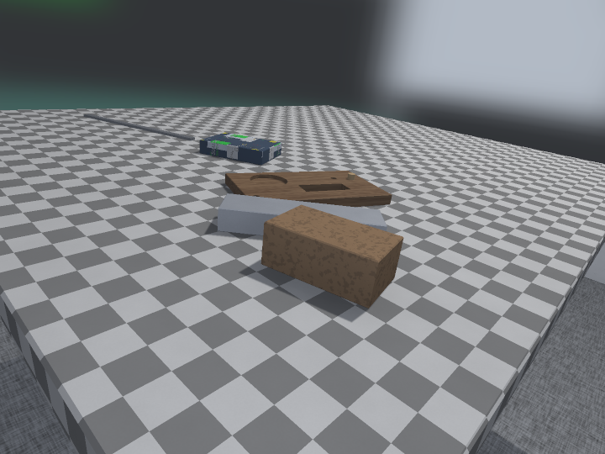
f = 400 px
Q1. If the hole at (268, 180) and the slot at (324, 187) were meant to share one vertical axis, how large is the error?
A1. 0.061 m.

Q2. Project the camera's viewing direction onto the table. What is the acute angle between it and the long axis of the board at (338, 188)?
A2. 62 deg.

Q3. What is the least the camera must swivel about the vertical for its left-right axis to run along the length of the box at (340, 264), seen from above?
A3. 31 deg.

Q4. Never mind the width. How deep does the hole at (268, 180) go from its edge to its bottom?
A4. 0.004 m.

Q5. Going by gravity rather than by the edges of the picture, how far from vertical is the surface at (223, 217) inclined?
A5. 0 deg.

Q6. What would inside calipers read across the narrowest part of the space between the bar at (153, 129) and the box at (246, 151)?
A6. 0.049 m.

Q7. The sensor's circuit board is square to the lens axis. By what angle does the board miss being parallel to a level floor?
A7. 67 deg.

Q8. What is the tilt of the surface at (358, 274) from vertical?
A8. 0 deg.

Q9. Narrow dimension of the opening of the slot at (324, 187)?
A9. 0.021 m.

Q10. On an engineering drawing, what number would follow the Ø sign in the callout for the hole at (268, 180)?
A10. 0.041 m.

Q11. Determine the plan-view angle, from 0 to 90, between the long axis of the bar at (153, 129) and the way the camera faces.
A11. 68 deg.

